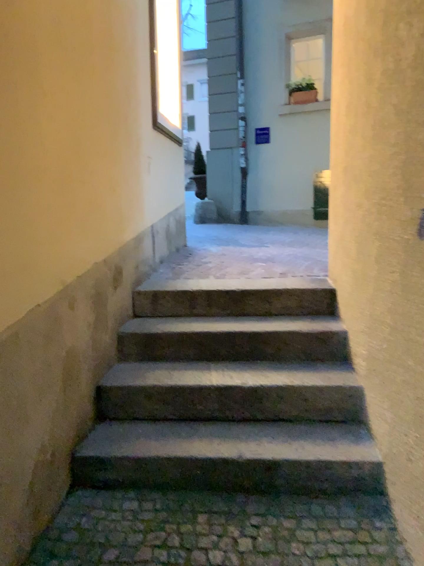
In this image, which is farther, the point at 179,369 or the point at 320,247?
the point at 320,247

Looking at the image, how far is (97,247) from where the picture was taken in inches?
89.2

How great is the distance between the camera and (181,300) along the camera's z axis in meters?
2.90

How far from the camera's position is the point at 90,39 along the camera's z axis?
2127 mm

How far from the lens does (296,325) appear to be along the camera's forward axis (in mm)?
2639

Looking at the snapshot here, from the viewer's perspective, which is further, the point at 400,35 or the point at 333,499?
the point at 333,499

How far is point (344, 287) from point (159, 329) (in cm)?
107

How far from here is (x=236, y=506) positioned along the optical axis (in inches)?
73.5

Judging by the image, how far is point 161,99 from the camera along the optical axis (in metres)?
3.42

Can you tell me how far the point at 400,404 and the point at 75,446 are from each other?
4.42ft

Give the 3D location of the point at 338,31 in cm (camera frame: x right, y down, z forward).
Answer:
(79, -153, 292)

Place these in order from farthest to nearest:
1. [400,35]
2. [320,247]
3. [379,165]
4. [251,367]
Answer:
[320,247] → [251,367] → [379,165] → [400,35]

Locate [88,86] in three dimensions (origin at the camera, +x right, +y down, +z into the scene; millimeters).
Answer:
(-552, -856, 2113)

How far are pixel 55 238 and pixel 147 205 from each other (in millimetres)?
1454

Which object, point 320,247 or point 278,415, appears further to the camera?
point 320,247

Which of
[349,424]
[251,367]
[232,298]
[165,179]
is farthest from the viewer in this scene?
[165,179]

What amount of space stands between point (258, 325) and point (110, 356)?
2.70ft

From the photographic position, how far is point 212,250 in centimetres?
429

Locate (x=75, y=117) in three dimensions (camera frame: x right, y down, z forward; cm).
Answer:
(-57, -67, 198)

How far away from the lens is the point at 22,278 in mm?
1577

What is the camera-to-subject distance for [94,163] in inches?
87.4

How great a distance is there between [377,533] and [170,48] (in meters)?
3.24

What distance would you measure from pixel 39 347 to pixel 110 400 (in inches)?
29.2
